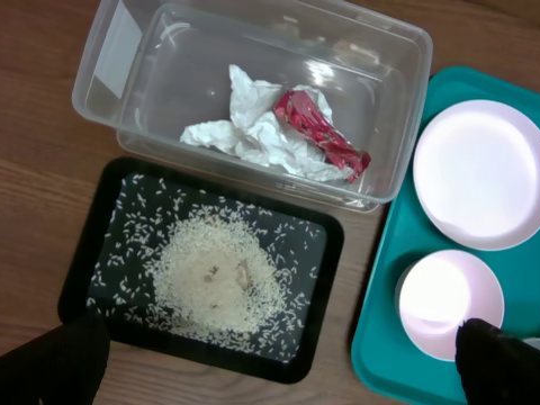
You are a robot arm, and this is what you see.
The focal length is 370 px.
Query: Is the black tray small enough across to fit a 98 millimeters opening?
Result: No.
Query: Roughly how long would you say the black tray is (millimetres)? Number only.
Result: 287
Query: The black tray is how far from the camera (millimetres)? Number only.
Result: 418
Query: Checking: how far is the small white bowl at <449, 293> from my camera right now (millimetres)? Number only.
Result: 446
